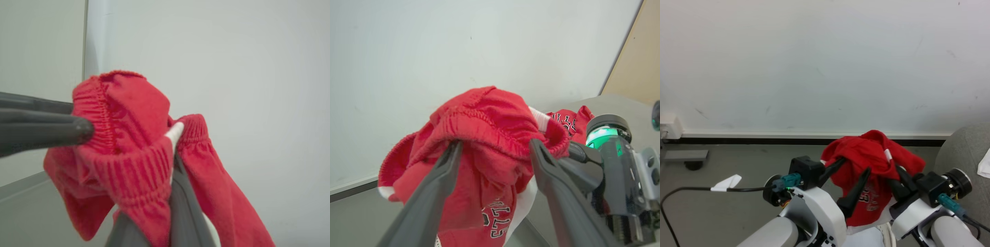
closer one? pixel [365, 225] / pixel [416, 201]
Answer: Pixel [416, 201]
Guess how far pixel [588, 208] is from the lens. Give it in metres. Round it.
Answer: 0.06 m
Camera-to-pixel [602, 80] range? Give it in metres. Round it.
Answer: 1.53 m
what is distance of pixel [638, 17] to the camera
Give it in metres. Round it.
Answer: 1.17 m
Along the camera's optical axis, how much farther is pixel [609, 54] than pixel [420, 101]? Give it in metres. Round it.
Answer: 0.72 m
